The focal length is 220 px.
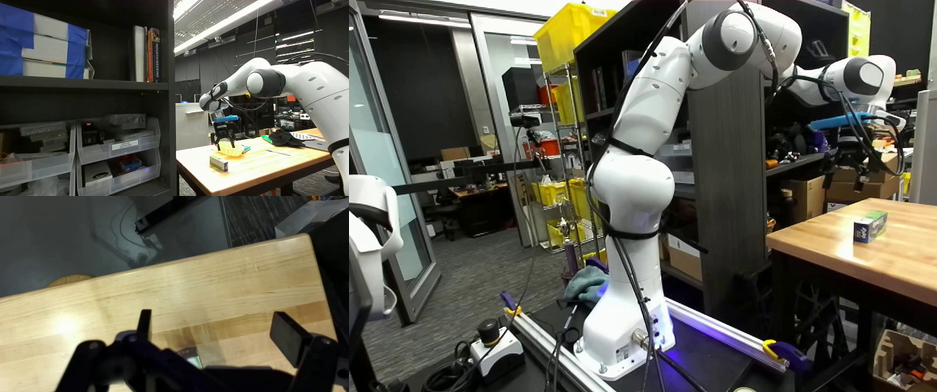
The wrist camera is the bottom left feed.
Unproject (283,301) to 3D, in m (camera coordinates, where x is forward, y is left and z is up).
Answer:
(0.306, -0.150, -0.010)

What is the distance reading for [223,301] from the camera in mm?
313

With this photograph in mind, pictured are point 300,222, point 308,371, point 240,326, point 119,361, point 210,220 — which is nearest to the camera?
point 308,371

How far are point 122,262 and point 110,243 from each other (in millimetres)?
151

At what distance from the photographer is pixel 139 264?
1.39 meters

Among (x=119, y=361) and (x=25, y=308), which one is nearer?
(x=119, y=361)

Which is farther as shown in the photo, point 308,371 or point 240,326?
point 240,326

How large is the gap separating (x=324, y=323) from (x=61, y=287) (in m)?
0.38

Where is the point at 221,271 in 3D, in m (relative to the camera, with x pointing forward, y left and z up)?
(0.316, -0.068, 0.031)

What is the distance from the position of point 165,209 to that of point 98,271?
57.1 centimetres

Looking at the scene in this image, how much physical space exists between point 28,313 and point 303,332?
362 millimetres

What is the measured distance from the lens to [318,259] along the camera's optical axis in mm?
668

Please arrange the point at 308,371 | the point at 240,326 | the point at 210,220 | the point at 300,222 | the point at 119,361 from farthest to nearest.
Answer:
the point at 210,220
the point at 300,222
the point at 240,326
the point at 119,361
the point at 308,371

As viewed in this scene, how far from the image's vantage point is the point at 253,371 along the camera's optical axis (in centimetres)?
9.5

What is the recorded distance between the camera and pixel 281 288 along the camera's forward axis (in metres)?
0.31

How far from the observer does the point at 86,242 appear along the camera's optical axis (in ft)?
4.70

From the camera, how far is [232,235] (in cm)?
135.1

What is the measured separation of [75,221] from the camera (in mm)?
1443

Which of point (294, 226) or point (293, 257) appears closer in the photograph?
point (293, 257)

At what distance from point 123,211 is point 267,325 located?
4.372 feet

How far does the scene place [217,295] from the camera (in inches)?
12.36

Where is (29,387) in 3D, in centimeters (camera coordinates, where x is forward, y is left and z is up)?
(32.6, 21.6, -14.0)

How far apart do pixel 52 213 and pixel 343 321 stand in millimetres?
1641
